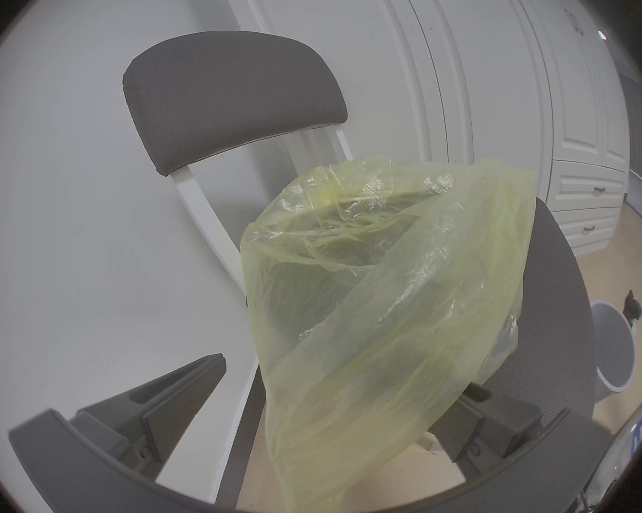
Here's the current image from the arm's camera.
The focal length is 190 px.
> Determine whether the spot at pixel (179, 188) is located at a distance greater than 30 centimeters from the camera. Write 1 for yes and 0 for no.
0
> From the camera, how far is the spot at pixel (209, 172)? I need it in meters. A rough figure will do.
0.44
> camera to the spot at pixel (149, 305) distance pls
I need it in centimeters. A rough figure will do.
26
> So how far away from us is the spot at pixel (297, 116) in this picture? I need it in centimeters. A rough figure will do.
26
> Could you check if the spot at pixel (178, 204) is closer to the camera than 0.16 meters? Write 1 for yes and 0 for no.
0
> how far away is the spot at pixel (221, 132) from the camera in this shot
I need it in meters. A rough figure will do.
0.19
